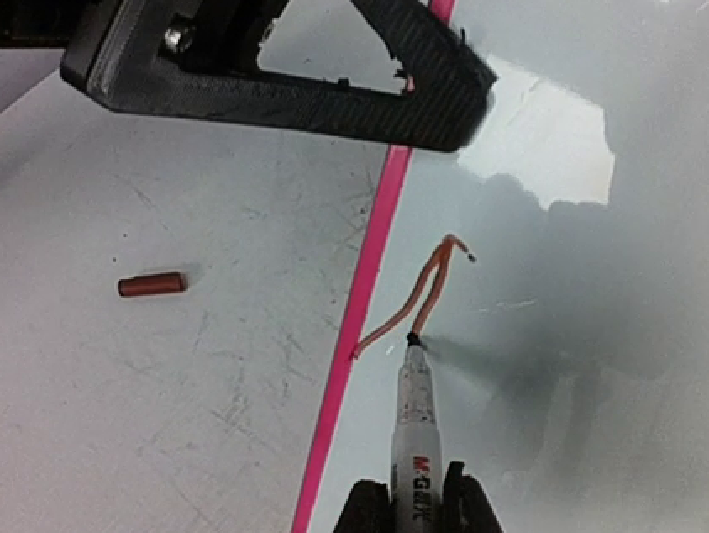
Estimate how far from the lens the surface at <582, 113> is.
around 111 millimeters
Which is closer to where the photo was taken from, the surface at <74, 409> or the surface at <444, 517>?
the surface at <444, 517>
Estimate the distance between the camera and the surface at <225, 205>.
around 374 millimeters
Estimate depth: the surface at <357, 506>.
around 86 millimeters
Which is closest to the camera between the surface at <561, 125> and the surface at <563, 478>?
the surface at <561, 125>
